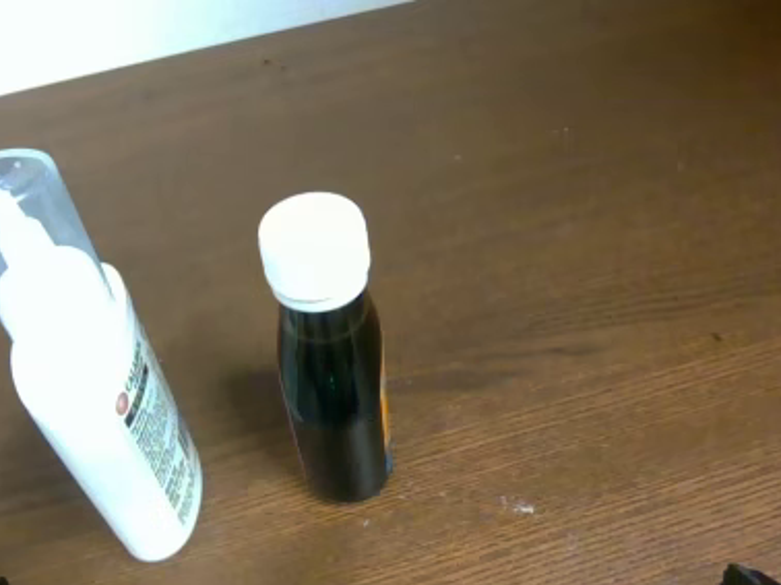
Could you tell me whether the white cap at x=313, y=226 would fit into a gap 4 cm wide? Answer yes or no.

Yes

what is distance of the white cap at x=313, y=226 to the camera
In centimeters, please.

18.4 cm

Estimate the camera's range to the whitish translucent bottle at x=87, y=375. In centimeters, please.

18.1 cm

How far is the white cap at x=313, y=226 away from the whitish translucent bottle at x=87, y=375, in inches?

2.9 in

